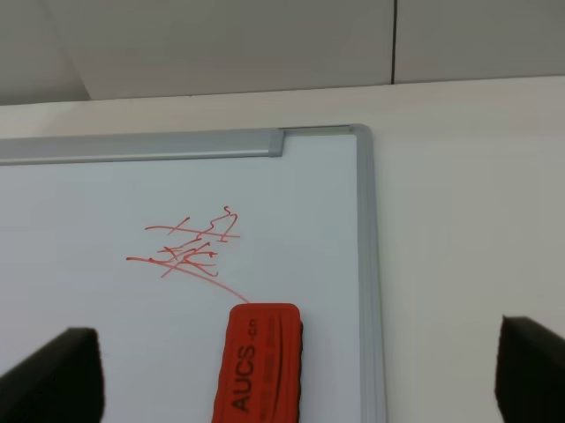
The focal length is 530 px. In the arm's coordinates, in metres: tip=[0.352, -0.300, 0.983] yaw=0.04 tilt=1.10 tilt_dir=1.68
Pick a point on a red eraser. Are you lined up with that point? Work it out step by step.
Red eraser: pixel (258, 361)
Spot straight below the gripper: below the image
Offset right in the image ≈ -0.054 m
Offset up in the image ≈ 0.114 m
Image right, in the arm's axes = (cos(yaw), sin(yaw)) = (cos(0.04), sin(0.04)) = (0.999, 0.040)
Image up, in the arm's axes = (-sin(yaw), cos(yaw)) = (-0.040, 0.999)
Move = offset right × image right + offset up × image up = -0.054 × (0.999, 0.040) + 0.114 × (-0.040, 0.999) = (-0.059, 0.112) m
Goal = tip + move = (0.352, -0.300) + (-0.059, 0.112) = (0.293, -0.188) m
Length of the move = √((-0.059)² + 0.112²) = 0.127 m
Lined up (within 0.02 m)? 0.127 ≥ 0.02, so no
